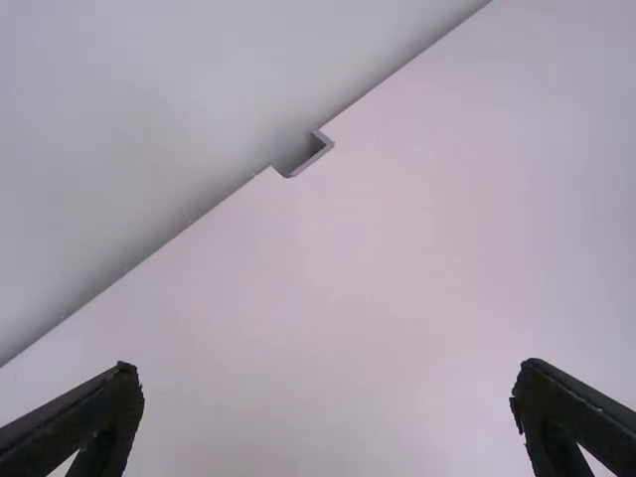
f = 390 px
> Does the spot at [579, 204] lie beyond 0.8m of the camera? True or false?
false
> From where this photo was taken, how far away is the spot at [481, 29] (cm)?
47.4cm
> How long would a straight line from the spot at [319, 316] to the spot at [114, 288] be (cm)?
20.2cm
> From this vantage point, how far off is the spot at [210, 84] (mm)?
334mm
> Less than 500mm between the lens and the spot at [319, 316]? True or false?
true
